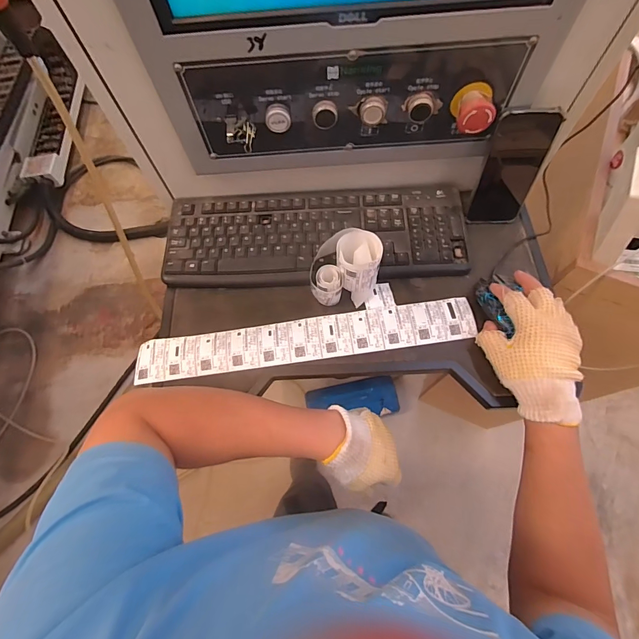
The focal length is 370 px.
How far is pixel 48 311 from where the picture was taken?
1736 millimetres

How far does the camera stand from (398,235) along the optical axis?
0.535 meters

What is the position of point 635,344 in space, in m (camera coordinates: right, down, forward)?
(0.538, 0.042, 0.628)

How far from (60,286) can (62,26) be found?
184.2cm

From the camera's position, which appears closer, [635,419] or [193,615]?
[193,615]

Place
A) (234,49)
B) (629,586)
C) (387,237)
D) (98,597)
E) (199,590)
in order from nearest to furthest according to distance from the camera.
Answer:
(98,597) < (199,590) < (234,49) < (387,237) < (629,586)

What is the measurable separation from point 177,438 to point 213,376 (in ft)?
0.369

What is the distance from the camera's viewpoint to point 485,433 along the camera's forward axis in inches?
55.60

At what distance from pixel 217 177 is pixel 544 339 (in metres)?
0.507

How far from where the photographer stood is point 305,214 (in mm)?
556

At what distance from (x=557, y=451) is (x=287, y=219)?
454 millimetres

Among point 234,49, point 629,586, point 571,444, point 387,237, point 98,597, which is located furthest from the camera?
point 629,586

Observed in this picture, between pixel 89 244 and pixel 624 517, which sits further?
pixel 89 244

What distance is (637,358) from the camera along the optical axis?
0.647 metres

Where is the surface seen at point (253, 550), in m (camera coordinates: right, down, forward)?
(-0.056, 0.195, 0.312)

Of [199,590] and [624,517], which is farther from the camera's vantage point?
[624,517]

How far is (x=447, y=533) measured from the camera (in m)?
1.356

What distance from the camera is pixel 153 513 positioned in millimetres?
302

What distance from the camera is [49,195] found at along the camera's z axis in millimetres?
1976

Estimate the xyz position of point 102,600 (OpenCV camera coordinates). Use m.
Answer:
(-0.130, 0.168, 0.221)

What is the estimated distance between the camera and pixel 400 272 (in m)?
0.524

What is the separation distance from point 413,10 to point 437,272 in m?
0.296
